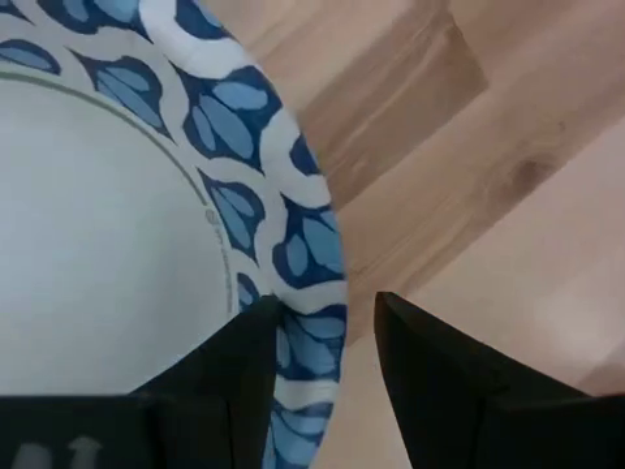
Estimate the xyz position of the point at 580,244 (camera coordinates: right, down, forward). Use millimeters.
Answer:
(108, 4, 178)

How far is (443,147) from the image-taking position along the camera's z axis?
15.3cm

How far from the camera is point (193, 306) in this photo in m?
0.132

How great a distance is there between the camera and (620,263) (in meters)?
0.185

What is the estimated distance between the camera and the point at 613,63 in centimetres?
16.7

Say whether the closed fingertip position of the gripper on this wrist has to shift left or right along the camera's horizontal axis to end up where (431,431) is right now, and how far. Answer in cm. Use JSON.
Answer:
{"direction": "right", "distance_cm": 1.8}

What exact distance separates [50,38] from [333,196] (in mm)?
91

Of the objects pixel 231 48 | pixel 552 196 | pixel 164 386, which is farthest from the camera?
pixel 552 196

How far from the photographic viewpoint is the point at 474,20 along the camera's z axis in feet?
0.485

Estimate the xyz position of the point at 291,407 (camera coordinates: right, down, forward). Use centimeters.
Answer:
(-0.6, 4.4, 10.7)

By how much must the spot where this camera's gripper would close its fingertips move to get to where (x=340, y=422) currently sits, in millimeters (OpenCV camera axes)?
(7, 52, 51)

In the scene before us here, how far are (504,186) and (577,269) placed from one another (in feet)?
0.169

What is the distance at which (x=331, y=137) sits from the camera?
141 mm

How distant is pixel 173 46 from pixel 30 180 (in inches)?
2.56

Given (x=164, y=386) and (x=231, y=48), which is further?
(x=231, y=48)

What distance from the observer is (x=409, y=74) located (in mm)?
145

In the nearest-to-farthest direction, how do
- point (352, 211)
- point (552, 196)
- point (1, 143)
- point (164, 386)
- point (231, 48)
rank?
point (164, 386), point (231, 48), point (1, 143), point (352, 211), point (552, 196)

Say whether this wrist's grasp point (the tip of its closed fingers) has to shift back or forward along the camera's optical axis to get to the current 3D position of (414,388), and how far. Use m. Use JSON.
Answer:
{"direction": "back", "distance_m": 0.028}

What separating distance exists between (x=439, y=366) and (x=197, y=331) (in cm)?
8.6

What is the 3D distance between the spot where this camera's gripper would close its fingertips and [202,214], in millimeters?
48

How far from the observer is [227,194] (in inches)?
4.46

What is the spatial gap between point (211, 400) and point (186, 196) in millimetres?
82

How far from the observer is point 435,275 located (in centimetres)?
16.1

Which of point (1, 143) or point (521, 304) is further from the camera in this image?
point (521, 304)

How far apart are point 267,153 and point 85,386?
98 millimetres

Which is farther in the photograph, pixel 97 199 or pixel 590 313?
pixel 590 313

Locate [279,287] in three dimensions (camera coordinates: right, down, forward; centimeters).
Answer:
(-0.9, 1.4, 10.9)
